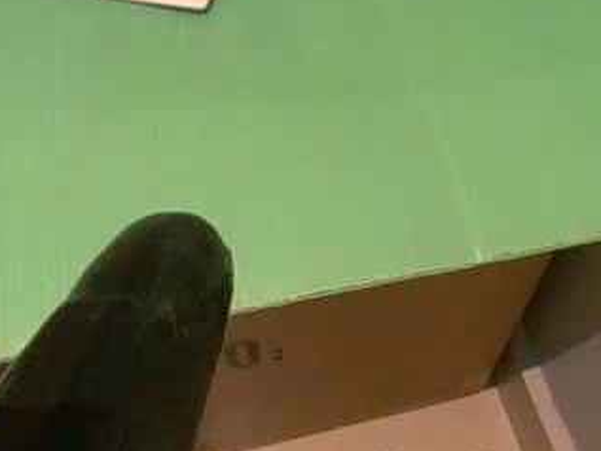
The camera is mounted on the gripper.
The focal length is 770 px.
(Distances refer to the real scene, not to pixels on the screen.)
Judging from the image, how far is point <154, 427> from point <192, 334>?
1.4 cm
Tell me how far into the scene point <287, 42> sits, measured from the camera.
33.7 cm
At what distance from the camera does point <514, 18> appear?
34.2 cm
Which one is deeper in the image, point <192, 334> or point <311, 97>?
Point <311, 97>
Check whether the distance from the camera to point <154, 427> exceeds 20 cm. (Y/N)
N
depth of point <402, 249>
28.3 cm
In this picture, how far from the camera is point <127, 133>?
31.4 cm
